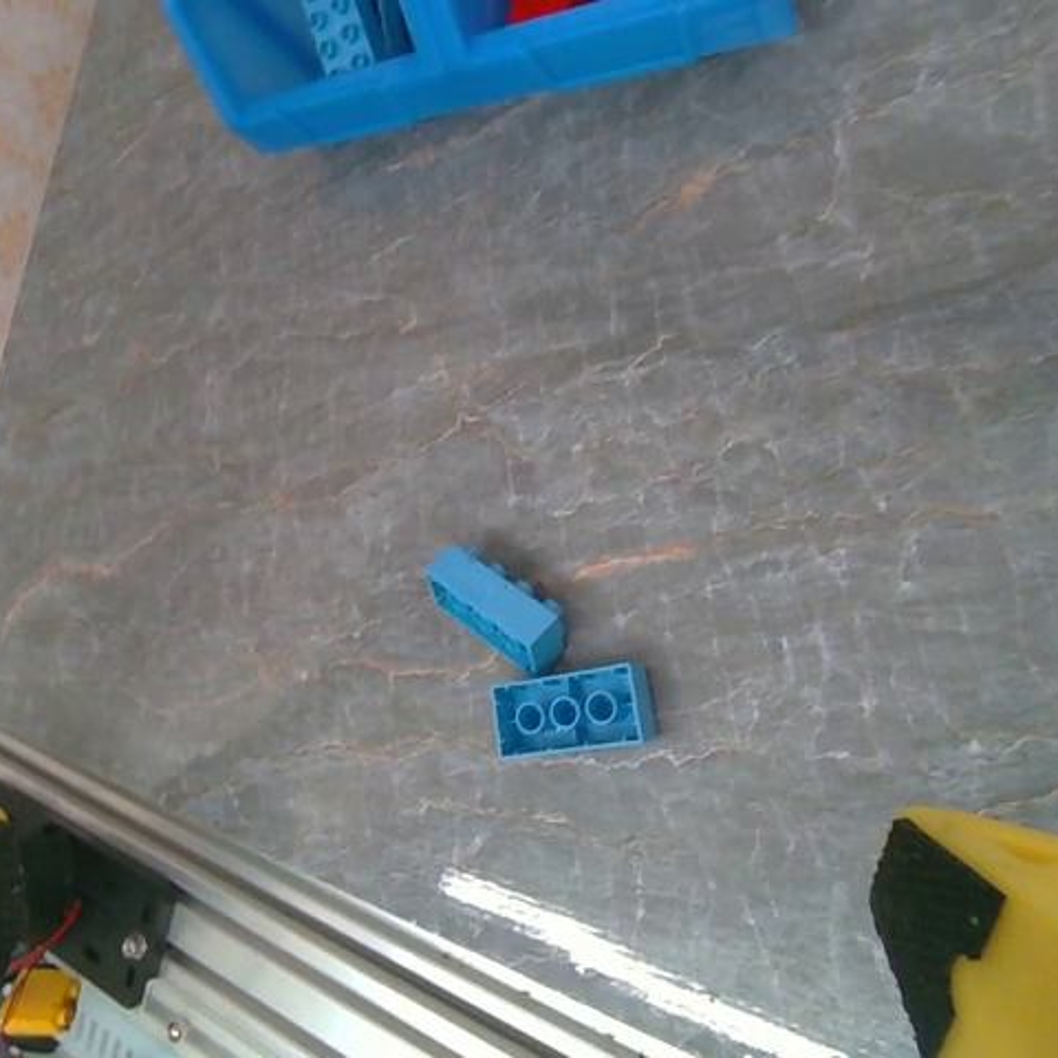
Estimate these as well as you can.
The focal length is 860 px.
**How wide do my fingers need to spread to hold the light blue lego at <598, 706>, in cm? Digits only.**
3.3

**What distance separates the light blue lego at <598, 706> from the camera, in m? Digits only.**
0.354

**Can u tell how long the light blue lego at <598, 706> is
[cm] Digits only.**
6.8

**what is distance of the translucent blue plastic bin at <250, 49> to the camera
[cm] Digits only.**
48.7

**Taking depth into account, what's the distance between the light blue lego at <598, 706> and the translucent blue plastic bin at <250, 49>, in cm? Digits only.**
40.9

